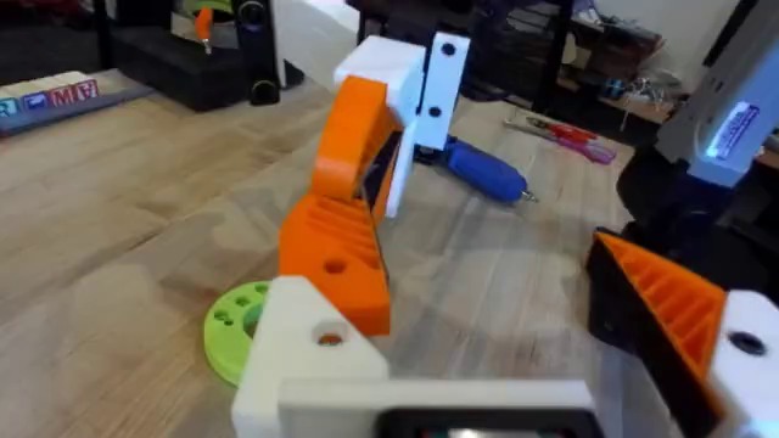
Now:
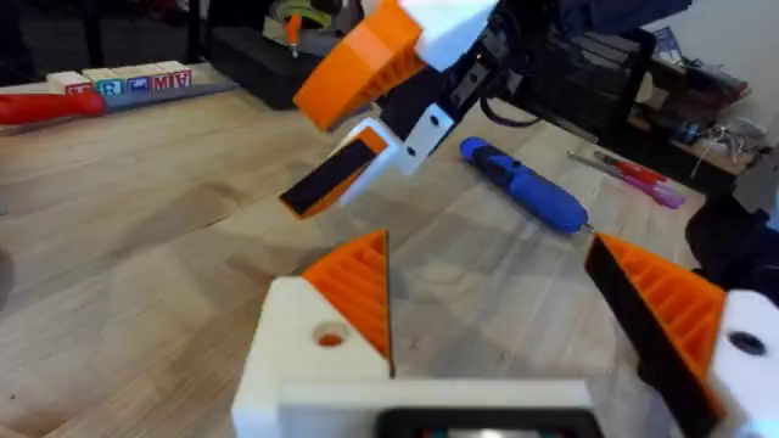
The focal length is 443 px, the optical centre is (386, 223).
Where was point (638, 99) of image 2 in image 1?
[564, 60]
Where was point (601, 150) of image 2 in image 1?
[534, 115]
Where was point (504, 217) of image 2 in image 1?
[447, 194]
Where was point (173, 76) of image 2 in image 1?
[75, 87]
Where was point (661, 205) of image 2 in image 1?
[594, 162]
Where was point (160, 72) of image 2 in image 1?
[59, 85]
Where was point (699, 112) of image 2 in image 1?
[620, 67]
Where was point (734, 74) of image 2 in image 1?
[648, 28]
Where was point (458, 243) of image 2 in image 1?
[404, 228]
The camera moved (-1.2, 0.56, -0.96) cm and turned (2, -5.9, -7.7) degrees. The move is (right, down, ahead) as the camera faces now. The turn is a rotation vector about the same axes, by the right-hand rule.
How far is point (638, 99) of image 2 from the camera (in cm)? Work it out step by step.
Match in image 1: (564, 60)
Lens distortion: small
Corrected for the turn = (564, 60) rotated by (-2, 5.9, 7.7) degrees = (637, 99)
Parallax in x = 637 - 638 = -1 px, too small to triangulate
Depth by eye ≈ 171.0 cm
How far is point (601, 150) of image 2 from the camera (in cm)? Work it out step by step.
Match in image 1: (534, 115)
Lens distortion: small
Corrected for the turn = (534, 115) rotated by (-2, 5.9, 7.7) degrees = (598, 152)
Parallax in x = 598 - 601 = -3 px, too small to triangulate
Depth by eye ≈ 87.6 cm
